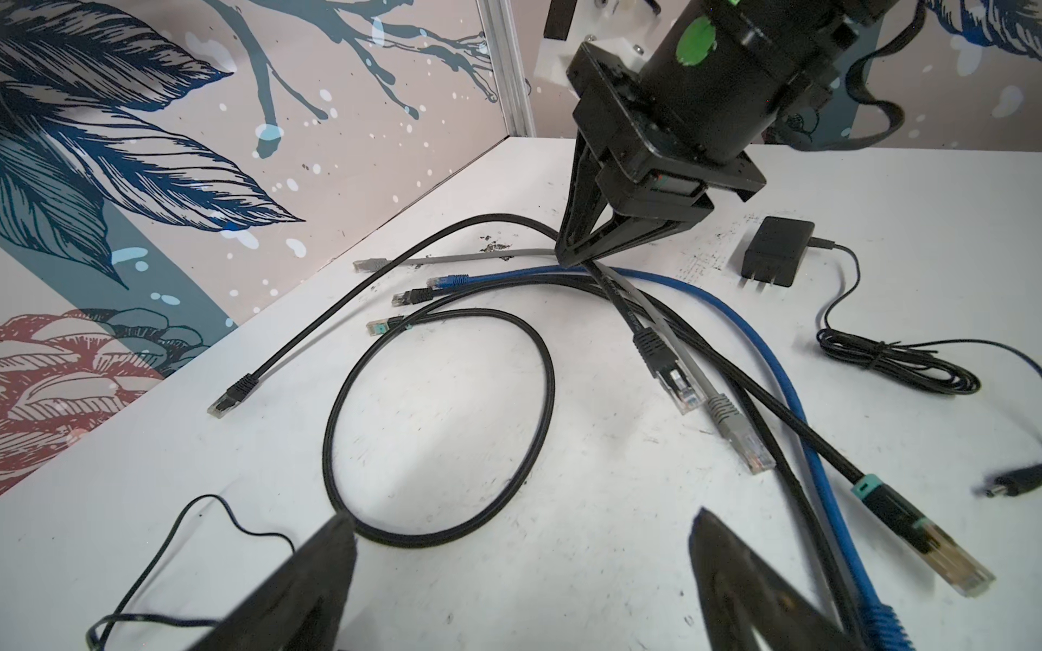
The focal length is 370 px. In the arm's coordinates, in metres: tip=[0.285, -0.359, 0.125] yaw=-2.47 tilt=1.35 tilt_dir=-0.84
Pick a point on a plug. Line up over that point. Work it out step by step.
Plug: pixel (240, 389)
Where the gripper would land: (574, 638)
Offset right in the picture ~ -0.279 m
Offset up in the picture ~ 0.177 m
Picture right, in the arm's axes = (cos(yaw), sin(yaw)) = (cos(-2.47), sin(-2.47)) = (-0.783, -0.622)
Picture up, in the arm's axes = (-sin(yaw), cos(yaw)) = (0.622, -0.783)
Move = offset right * picture right + offset up * picture up = -0.279 * (-0.783, -0.622) + 0.177 * (0.622, -0.783) = (0.329, 0.035) m
Goal = tip + move = (0.285, -0.359) + (0.329, 0.035) = (0.614, -0.324) m
Distance to move = sqrt(0.329**2 + 0.035**2) = 0.331 m
Lined up already (within 0.02 m)? 0.331 >= 0.02, so no
